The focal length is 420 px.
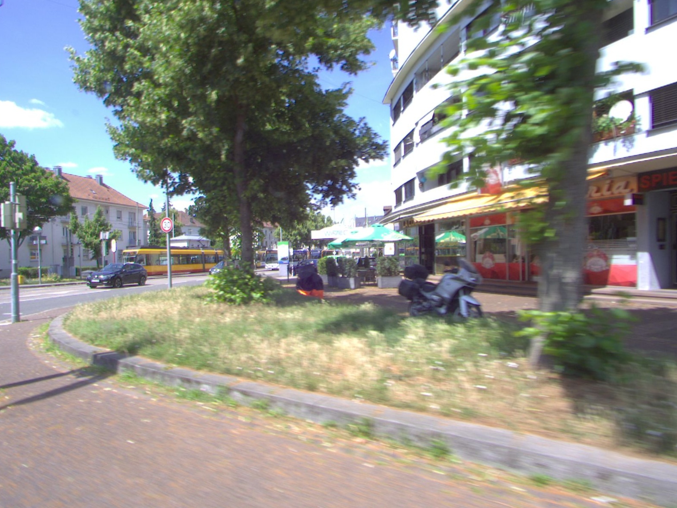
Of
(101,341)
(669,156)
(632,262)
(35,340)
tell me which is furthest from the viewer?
(632,262)

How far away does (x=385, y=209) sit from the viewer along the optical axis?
73.2 meters

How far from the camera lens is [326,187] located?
35.2 ft

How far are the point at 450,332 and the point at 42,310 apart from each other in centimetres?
1323

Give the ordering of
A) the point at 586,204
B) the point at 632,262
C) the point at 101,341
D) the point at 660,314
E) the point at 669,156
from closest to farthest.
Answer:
1. the point at 586,204
2. the point at 101,341
3. the point at 660,314
4. the point at 669,156
5. the point at 632,262

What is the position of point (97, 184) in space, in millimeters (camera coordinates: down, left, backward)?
(-10462, 37578, -63820)

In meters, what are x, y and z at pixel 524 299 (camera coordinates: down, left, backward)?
(1.37, -5.77, -13.38)

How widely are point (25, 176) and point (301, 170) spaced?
122ft

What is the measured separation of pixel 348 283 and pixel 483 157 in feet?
49.6

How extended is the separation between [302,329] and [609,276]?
10441 millimetres

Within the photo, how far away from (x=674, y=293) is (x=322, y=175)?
9.47 metres

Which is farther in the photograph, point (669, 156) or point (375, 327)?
point (669, 156)

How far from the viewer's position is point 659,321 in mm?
8862

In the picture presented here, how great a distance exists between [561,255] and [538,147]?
36.4 inches

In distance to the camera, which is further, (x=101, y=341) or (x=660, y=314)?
(x=660, y=314)

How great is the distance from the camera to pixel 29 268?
45.5 metres

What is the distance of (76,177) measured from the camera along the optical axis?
60.9 meters

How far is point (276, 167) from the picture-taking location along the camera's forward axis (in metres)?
9.81

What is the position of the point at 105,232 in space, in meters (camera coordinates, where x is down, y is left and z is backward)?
(-1.93, 21.93, -38.54)

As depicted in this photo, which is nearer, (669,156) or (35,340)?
(35,340)

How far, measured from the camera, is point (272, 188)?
1151 centimetres

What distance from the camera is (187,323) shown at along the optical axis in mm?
7307

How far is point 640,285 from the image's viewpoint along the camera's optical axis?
39.7 ft
